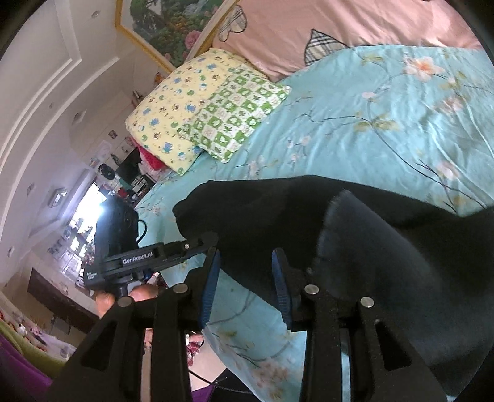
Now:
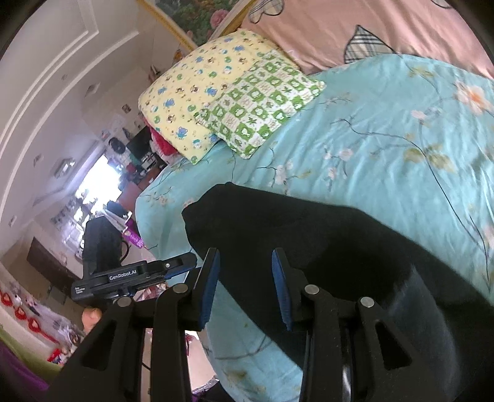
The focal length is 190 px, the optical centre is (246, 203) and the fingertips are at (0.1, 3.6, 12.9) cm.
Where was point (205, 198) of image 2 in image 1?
[192, 195]
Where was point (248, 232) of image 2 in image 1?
[226, 212]
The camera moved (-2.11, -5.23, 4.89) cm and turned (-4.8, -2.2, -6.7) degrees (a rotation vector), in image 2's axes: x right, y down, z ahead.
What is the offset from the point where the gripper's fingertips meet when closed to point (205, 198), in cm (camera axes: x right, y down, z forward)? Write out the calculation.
In image 1: (192, 195)
Lens distortion: small
Without the rotation = (192, 195) rotated by (4.8, 2.2, 6.7) degrees = (202, 173)
Parallax in y = 173 - 198 = -25 px
Pixels from centre = 173 - 203 = -30 px
Depth = (focal length * move down - pixels from centre * move ahead) / parallax = (190 * (-5.23) - (-30) * 4.89) / (-25) = (-993.7 - (-146.7)) / (-25) = -847 / (-25) = 33.9 cm
Right of the camera = (x - centre x) * depth / focal length = (205 - 246) * 33.9 / 190 = -7.3 cm
Down from the camera = (y - centre y) * depth / focal length = (198 - 203) * 33.9 / 190 = -0.9 cm
From the fingertips = (right, down, depth) - fingertips = (-7.3, -0.9, 33.9) - (0.1, 3.6, 12.9) = (-7.4, -4.5, 21.0) cm
Is that point where the fingertips would close? no
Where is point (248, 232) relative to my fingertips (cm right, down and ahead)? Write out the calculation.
In image 1: (226, 212)
Lens distortion: small
Without the rotation = (226, 212) rotated by (4.8, 2.2, 6.7) degrees = (233, 194)
Parallax in y = 194 - 232 = -38 px
Pixels from centre = 194 - 203 = -9 px
Depth = (focal length * move down - pixels from centre * move ahead) / parallax = (190 * (-5.23) - (-9) * 4.89) / (-38) = (-993.7 - (-44.01)) / (-38) = -949.69 / (-38) = 25.0 cm
Right of the camera = (x - centre x) * depth / focal length = (248 - 246) * 25.0 / 190 = 0.3 cm
Down from the camera = (y - centre y) * depth / focal length = (232 - 203) * 25.0 / 190 = 3.8 cm
From the fingertips = (right, down, depth) - fingertips = (0.3, 3.8, 25.0) - (0.1, 3.6, 12.9) = (0.2, 0.2, 12.1) cm
Is that point where the fingertips would close? no
